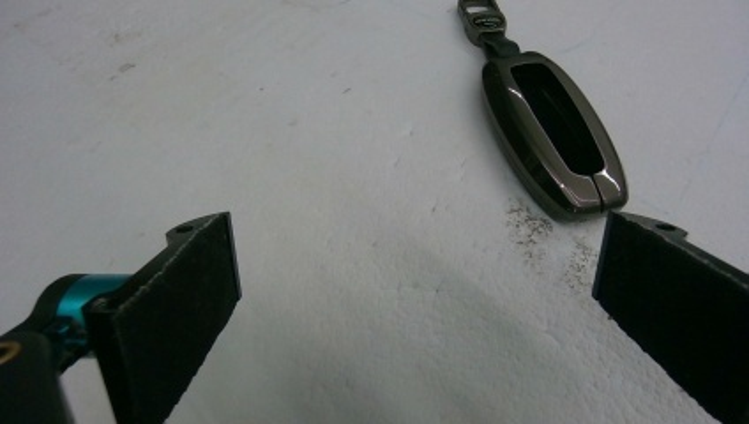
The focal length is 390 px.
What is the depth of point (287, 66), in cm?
20.4
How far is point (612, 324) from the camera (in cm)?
12.5
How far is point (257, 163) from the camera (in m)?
0.170
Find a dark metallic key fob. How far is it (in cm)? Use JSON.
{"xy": [555, 142], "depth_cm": 14.8}
